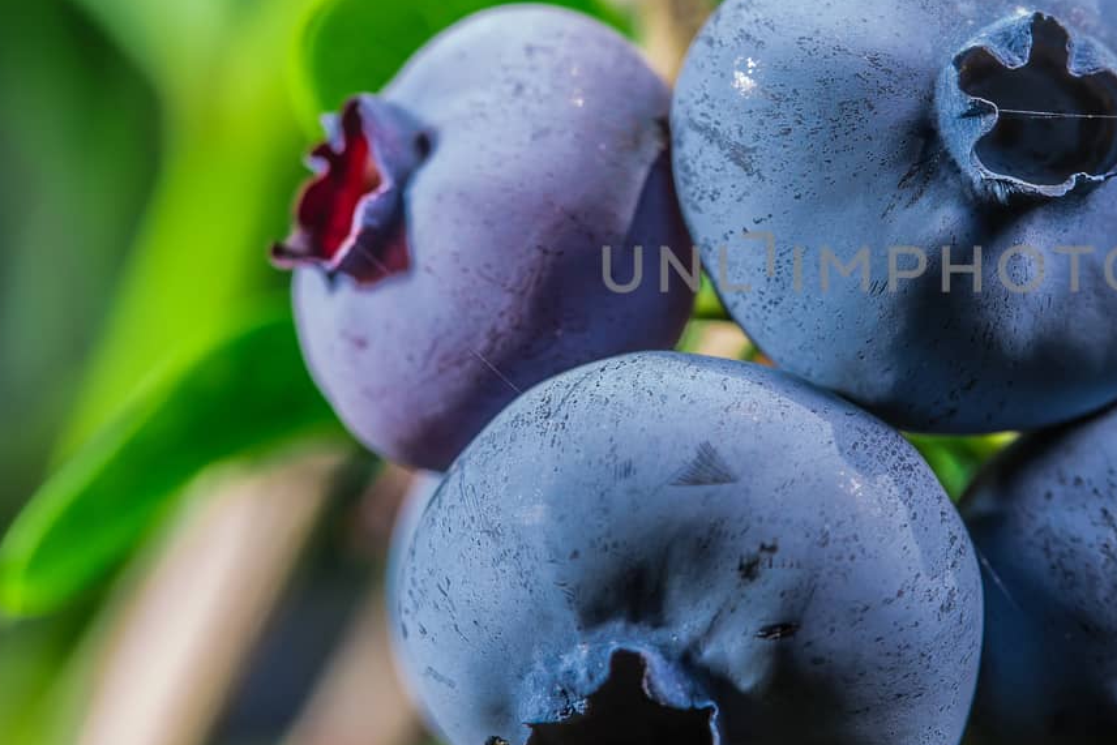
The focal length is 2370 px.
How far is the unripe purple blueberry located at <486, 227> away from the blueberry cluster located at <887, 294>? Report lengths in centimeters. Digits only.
1.2

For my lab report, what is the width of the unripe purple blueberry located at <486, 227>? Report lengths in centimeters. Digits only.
1.4

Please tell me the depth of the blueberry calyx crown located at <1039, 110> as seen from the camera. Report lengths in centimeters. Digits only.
6.4

